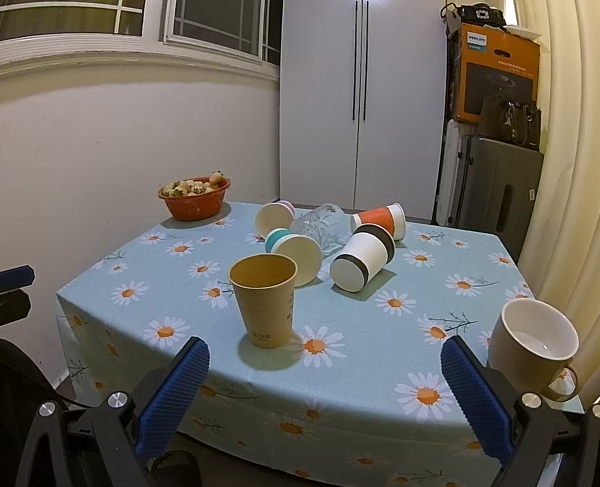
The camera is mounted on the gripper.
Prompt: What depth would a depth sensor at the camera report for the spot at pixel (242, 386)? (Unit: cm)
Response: That's 26.3cm.

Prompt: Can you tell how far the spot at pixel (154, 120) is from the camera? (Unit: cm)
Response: Maybe 86.1cm.

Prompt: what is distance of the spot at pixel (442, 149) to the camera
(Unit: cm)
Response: About 149.8cm from the camera.

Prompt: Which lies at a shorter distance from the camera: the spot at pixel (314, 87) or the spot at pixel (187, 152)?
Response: The spot at pixel (187, 152), I think.

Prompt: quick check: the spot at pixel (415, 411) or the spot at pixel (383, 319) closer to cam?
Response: The spot at pixel (415, 411) sits closer.

